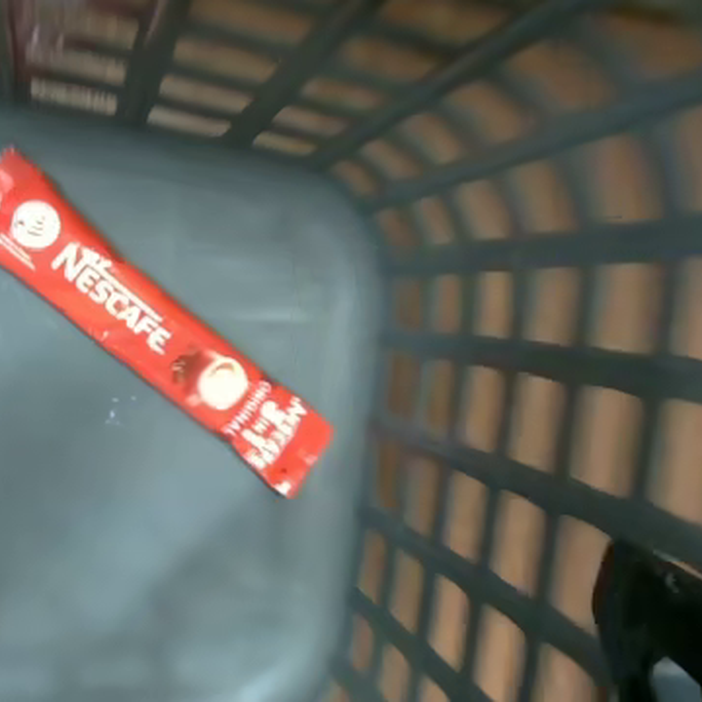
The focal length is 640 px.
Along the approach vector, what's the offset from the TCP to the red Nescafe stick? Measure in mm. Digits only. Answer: 132
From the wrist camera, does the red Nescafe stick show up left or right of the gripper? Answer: left
